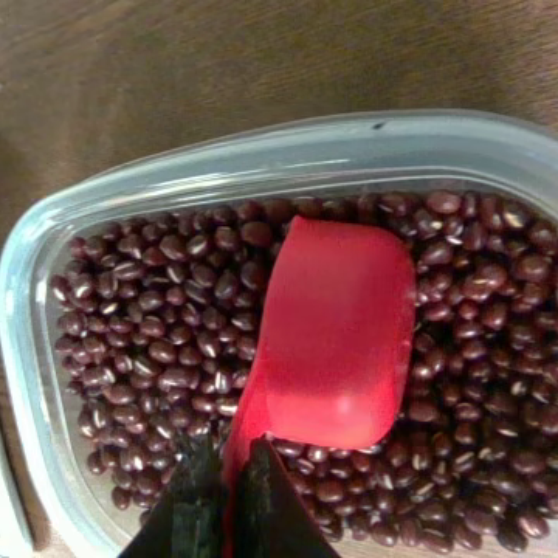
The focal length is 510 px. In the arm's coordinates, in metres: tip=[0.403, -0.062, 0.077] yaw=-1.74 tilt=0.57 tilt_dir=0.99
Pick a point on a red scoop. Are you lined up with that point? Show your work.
Red scoop: at (323, 396)
Where the gripper would land: (372, 336)
Error right in the image ≈ 0.009 m, after correcting for the viewing angle (in raw pixels, the point is left of the landing spot)
Error up in the image ≈ 0.010 m, after correcting for the viewing angle (in raw pixels, the point is below the landing spot)
Image right, in the arm's axes = (cos(yaw), sin(yaw)) = (cos(-1.74), sin(-1.74)) = (-0.168, -0.986)
Image up, in the arm's axes = (-sin(yaw), cos(yaw)) = (0.986, -0.168)
Move = error right * image right + error up * image up = 0.009 * (-0.168, -0.986) + 0.010 * (0.986, -0.168) = (0.008, -0.011) m
New position = tip + move = (0.403, -0.062) + (0.008, -0.011) = (0.411, -0.073) m
Length of the move = sqrt(0.008^2 + (-0.011)^2) = 0.014 m
Lined up (within 0.02 m)? 0.014 < 0.02, so yes
